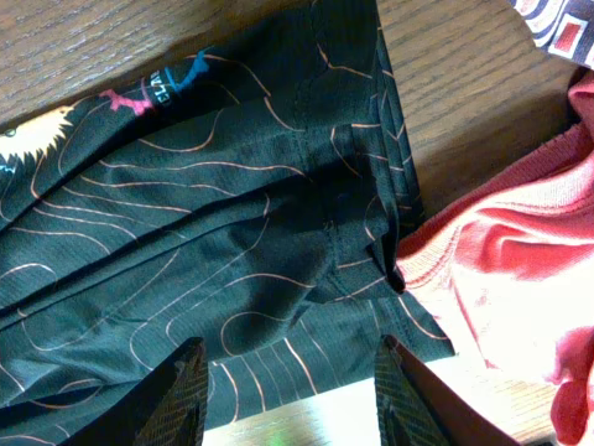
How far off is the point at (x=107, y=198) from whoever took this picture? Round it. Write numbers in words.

fourteen centimetres

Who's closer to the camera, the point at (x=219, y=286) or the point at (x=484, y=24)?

the point at (x=484, y=24)

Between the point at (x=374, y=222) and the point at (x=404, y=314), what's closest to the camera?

the point at (x=374, y=222)

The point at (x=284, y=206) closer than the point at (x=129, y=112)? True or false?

false

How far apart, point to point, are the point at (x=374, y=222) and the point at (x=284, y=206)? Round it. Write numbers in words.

three centimetres

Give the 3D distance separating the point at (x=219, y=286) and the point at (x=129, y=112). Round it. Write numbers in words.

seven centimetres

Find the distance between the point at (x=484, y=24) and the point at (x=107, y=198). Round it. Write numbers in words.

fourteen centimetres

